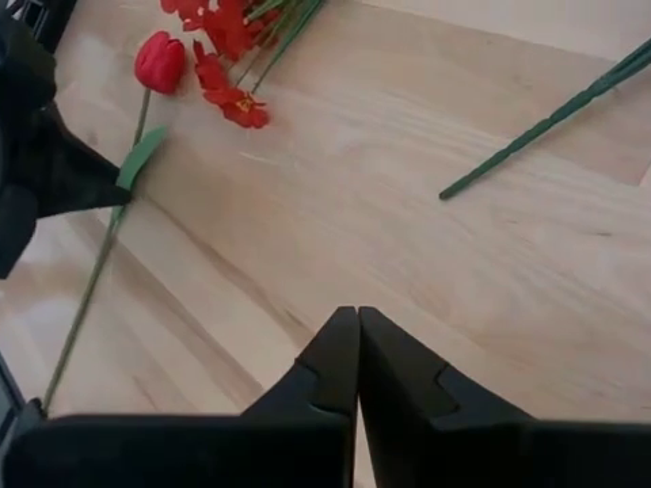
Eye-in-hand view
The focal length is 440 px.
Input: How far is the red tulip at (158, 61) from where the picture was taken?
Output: 13.2in
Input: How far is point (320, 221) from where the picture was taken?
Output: 10.3in
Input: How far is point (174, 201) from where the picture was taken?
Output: 13.1in
